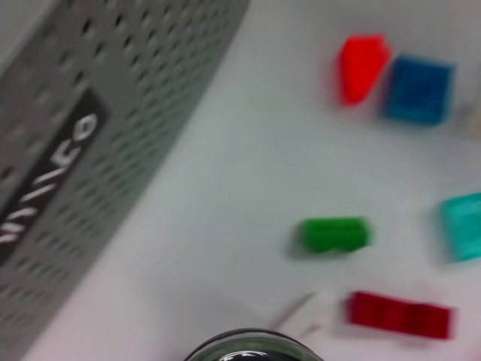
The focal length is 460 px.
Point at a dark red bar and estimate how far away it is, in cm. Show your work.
Location: (398, 314)
Endpoints: (345, 306), (453, 325)
Span in pixels = √((453 - 345)² + (325 - 306)²) = 110 px
Real span ≈ 5.6 cm
Distance = focal length × real span / span in pixels = 460 × 5.6 / 110 = 23.4 cm
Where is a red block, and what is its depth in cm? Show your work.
Location: (361, 66)
Endpoints: (363, 34), (363, 99)
Span in pixels = 99 - 34 = 65 px
Real span ≈ 3.8 cm
Distance = focal length × real span / span in pixels = 460 × 3.8 / 65 = 26.9 cm
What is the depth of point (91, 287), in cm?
23.3
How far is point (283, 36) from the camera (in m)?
0.280
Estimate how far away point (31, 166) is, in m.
0.130
